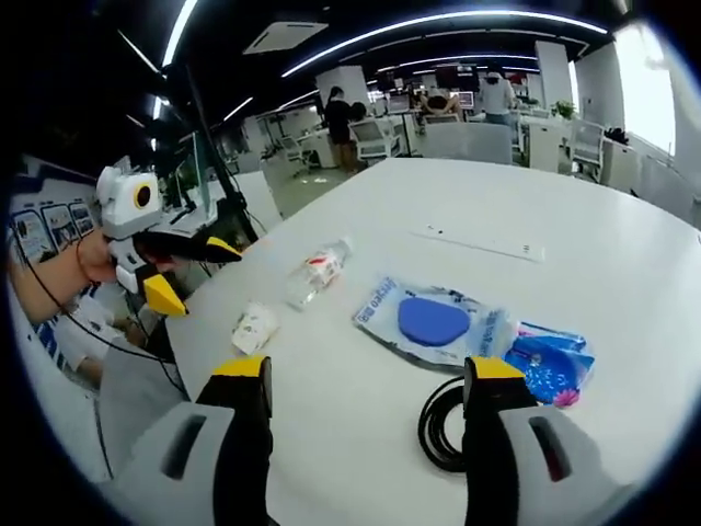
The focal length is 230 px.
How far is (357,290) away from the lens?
0.410 m

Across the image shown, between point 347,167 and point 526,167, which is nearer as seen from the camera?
point 526,167

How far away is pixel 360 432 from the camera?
21.3 centimetres

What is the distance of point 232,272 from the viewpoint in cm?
56.3

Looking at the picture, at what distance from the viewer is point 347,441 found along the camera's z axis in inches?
8.10

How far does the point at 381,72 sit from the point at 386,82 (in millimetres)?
188

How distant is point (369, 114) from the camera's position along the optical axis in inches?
95.92

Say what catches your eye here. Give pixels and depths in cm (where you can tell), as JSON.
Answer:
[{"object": "pad bag", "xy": [434, 320], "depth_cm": 30.7}, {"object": "white sachet", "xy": [253, 327], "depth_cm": 32.0}, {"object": "cable", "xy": [441, 426]}]

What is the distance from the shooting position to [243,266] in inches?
22.61

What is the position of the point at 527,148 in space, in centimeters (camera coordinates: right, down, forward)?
(203.7, -132.9, 209.6)

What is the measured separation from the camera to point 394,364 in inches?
11.09

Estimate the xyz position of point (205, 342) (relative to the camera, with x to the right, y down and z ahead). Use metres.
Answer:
(-0.326, 0.180, 0.371)

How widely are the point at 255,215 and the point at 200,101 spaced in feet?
5.139

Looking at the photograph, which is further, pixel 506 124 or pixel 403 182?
pixel 506 124

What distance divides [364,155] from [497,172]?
233.9 centimetres

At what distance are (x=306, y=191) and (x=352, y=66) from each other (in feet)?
10.493

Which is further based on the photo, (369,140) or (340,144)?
(340,144)

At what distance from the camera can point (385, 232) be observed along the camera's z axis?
0.547 meters
